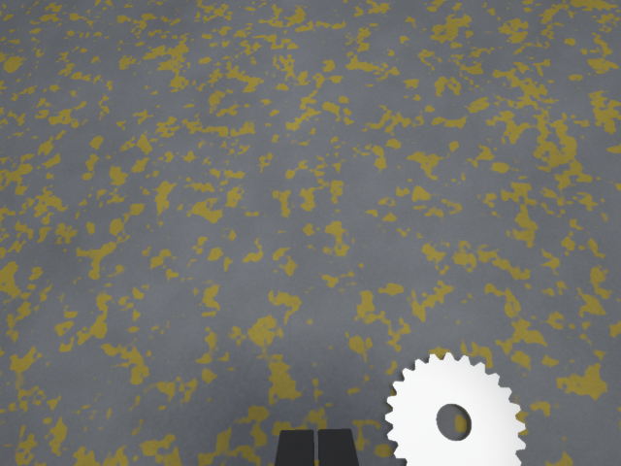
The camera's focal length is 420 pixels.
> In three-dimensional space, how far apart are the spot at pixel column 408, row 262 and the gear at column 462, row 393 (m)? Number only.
0.051
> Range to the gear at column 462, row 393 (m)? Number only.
0.137
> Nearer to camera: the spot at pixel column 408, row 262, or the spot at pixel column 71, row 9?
spot at pixel column 408, row 262
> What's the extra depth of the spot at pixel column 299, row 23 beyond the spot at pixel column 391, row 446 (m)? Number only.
0.096
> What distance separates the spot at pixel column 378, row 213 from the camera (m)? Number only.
0.177
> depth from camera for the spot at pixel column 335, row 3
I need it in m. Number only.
0.239
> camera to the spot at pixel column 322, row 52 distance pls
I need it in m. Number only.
0.222
